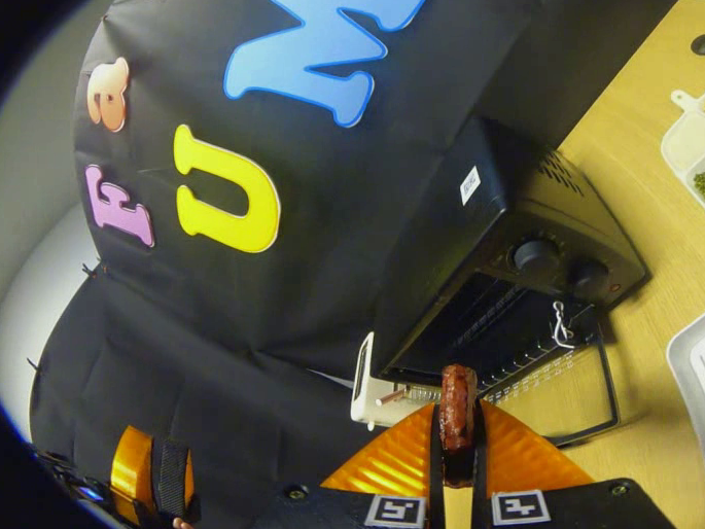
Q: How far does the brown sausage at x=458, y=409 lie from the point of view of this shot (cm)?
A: 10 cm
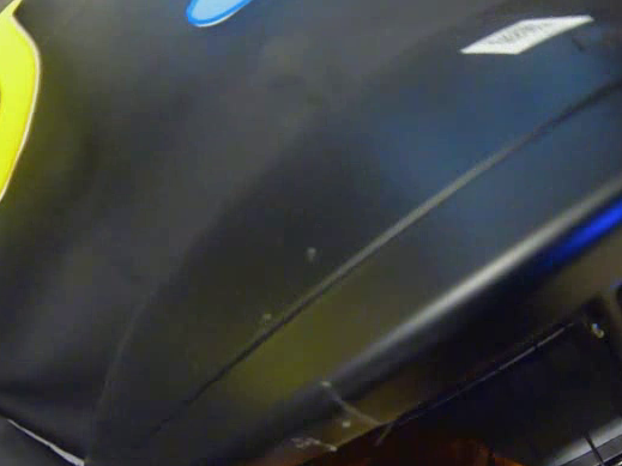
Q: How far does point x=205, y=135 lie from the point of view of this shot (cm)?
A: 34 cm
